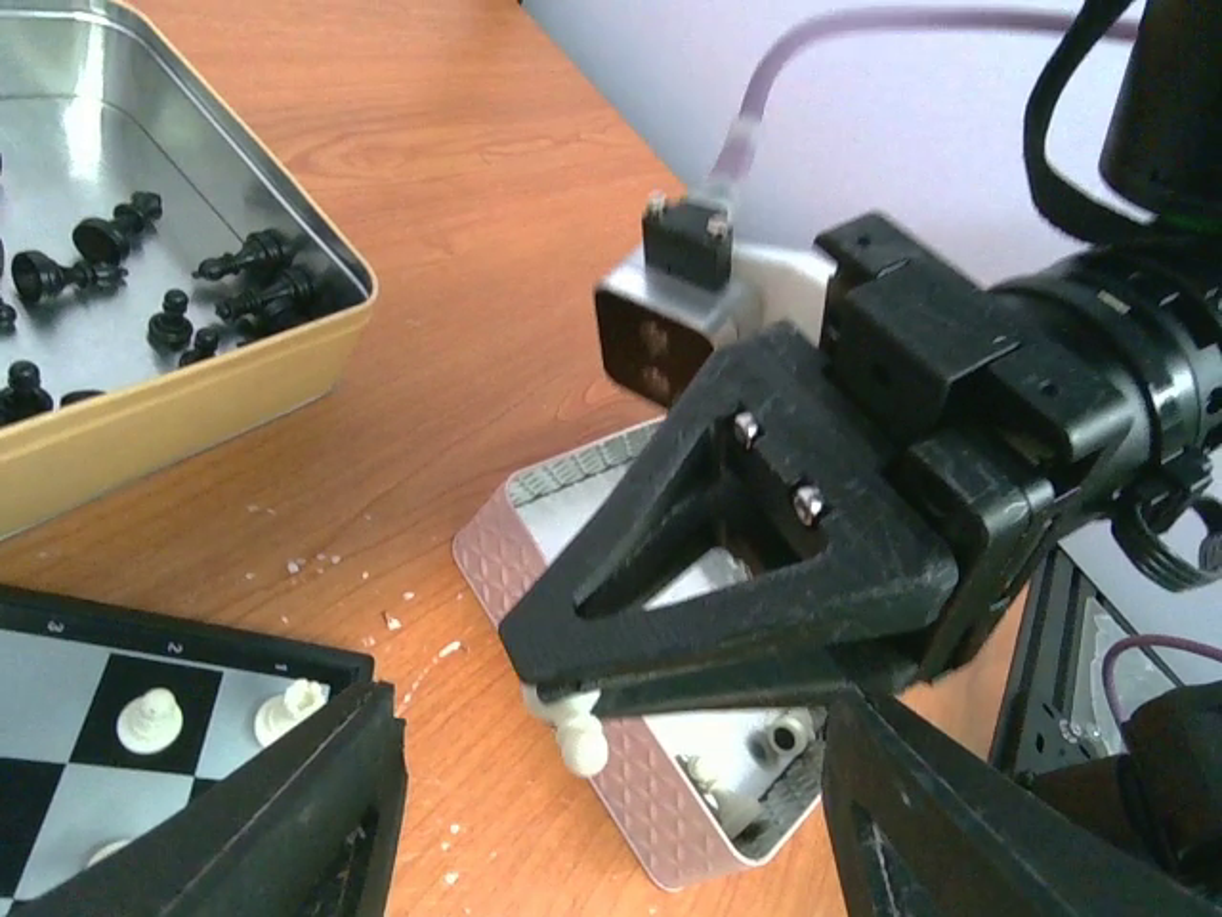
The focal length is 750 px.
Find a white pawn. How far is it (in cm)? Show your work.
Pixel: (149, 721)
Edge pixels: (135, 699), (164, 748)
Size in pixels = √((164 − 135)² + (748 − 699)²) = 57 px
Actual size ≈ 1.6 cm
Distance from the camera = focal length × actual size ÷ size in pixels = 750 × 1.6 ÷ 57 = 21.1 cm
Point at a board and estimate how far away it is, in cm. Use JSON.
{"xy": [79, 793], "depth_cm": 19.6}
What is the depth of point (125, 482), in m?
0.259
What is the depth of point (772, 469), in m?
0.142
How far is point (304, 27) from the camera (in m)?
0.471
